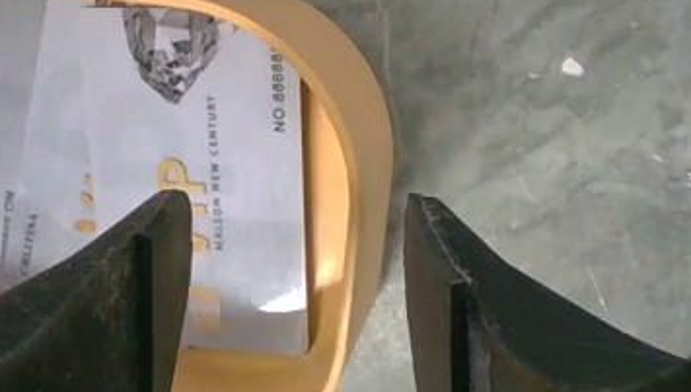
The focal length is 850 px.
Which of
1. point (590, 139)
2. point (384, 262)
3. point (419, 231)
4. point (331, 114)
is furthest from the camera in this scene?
point (384, 262)

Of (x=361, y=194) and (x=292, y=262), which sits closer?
(x=361, y=194)

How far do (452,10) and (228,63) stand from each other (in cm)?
5.2

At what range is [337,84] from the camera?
16.6cm

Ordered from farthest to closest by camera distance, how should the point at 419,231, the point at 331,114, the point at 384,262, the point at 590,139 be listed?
1. the point at 384,262
2. the point at 590,139
3. the point at 331,114
4. the point at 419,231

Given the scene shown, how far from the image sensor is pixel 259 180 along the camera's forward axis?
197 mm

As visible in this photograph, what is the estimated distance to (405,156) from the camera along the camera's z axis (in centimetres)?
19.7

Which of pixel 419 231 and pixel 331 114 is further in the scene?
pixel 331 114

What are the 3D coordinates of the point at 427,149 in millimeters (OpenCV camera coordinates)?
(19, -11, 195)

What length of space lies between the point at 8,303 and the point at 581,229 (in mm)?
132

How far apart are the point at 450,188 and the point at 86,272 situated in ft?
0.355

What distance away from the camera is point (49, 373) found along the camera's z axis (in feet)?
0.274

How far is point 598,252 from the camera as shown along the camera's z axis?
0.193 m

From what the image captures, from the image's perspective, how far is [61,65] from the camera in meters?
0.200

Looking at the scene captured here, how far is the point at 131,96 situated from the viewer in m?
0.198

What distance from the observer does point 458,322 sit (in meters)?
0.096

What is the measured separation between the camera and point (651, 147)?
182 millimetres

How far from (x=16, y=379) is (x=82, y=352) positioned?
0.019m

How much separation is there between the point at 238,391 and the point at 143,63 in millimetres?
80

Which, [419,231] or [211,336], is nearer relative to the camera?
[419,231]

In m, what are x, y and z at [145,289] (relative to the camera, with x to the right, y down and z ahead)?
(-0.030, 0.014, 0.127)

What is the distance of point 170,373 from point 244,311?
0.062 metres

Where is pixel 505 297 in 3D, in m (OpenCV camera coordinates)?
(0.018, 0.011, 0.098)
